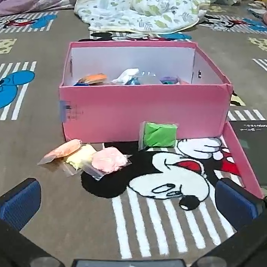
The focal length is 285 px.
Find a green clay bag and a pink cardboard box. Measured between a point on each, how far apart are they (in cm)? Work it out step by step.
Green clay bag: pixel (160, 135), depth ≈ 46.9 cm
Pink cardboard box: pixel (146, 108), depth ≈ 45.5 cm
Difference across the image ≈ 4.9 cm
Depth difference = 46.9 - 45.5 = 1.4 cm
Straight-line distance = sqrt(difference across the image^2 + depth difference^2) = sqrt(4.9^2 + 1.4^2) = 5.1 cm
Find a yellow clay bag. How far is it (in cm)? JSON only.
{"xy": [80, 158], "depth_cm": 43.6}
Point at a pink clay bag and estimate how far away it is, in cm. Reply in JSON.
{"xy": [109, 160], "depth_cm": 42.8}
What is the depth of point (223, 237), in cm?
33.4
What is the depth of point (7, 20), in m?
1.165
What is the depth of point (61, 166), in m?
0.427
